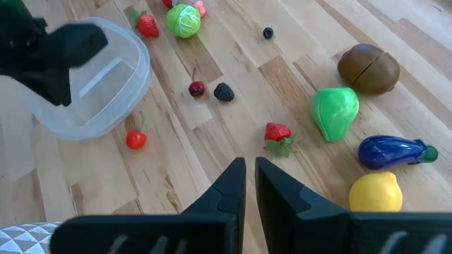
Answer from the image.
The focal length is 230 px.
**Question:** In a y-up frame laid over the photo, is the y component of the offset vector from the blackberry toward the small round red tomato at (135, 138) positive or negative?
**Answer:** negative

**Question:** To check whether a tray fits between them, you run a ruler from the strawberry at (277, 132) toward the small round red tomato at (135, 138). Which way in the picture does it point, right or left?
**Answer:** left

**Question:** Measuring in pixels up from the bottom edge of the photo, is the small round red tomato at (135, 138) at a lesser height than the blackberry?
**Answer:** yes

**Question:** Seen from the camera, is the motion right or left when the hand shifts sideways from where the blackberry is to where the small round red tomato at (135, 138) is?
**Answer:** left

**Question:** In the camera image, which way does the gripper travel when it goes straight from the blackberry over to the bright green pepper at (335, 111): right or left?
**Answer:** right

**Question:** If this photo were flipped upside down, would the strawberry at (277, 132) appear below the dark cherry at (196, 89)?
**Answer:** no

